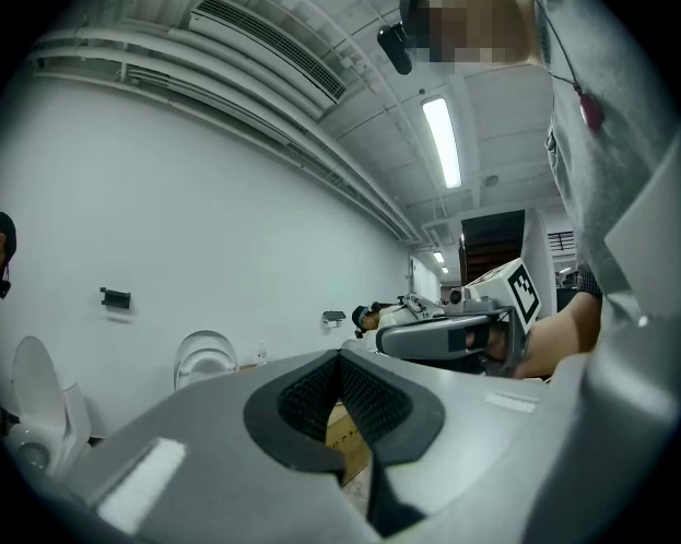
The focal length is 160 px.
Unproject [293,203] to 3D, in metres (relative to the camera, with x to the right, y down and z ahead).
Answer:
(-0.464, -0.679, 1.519)

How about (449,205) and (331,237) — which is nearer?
(331,237)

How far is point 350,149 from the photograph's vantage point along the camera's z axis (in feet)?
5.653

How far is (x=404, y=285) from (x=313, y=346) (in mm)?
2904

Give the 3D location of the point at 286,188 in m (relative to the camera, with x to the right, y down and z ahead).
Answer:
(-0.525, -0.826, 1.466)

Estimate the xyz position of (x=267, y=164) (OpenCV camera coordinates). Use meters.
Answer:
(-0.683, -1.012, 1.294)

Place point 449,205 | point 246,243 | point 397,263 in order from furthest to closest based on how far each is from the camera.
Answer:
point 397,263
point 449,205
point 246,243

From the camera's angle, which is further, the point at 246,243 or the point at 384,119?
the point at 384,119

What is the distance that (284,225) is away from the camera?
1427 millimetres

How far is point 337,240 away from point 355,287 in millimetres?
674

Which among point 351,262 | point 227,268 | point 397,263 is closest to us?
point 227,268

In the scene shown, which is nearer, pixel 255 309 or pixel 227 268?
pixel 227 268

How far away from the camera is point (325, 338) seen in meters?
1.659

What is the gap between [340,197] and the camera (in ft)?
6.984

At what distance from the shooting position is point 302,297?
1.502m

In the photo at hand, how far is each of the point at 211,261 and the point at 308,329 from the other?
1.022 metres

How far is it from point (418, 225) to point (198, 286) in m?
3.696

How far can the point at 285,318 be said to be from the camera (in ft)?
4.404

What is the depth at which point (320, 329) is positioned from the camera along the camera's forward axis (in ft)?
5.353

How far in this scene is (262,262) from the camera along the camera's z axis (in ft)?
4.057

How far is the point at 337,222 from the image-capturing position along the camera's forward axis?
79.47 inches

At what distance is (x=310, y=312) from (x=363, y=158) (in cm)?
199.1

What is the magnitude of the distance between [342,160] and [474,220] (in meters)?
2.959
